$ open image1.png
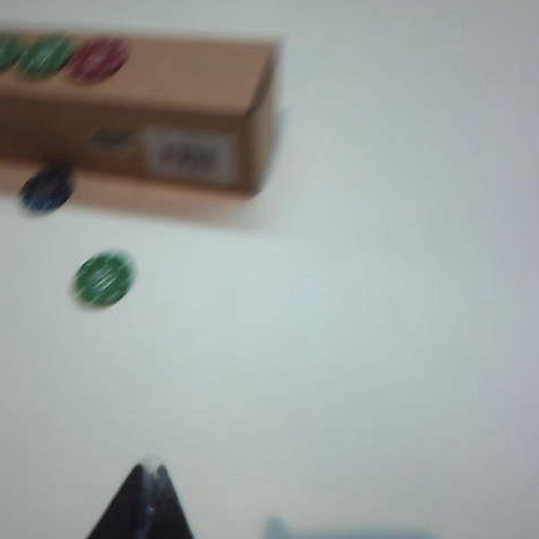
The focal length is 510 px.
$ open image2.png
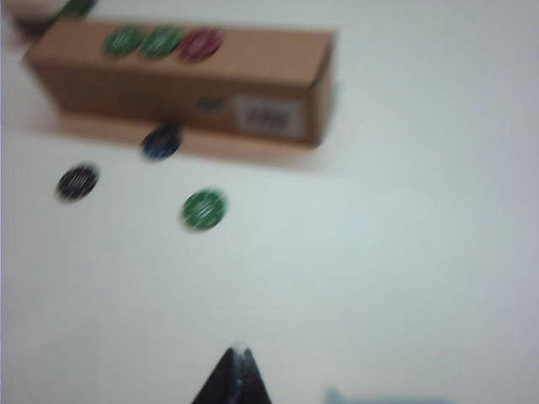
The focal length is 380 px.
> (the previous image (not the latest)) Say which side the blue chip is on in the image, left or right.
Left.
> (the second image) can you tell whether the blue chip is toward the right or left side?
Left.
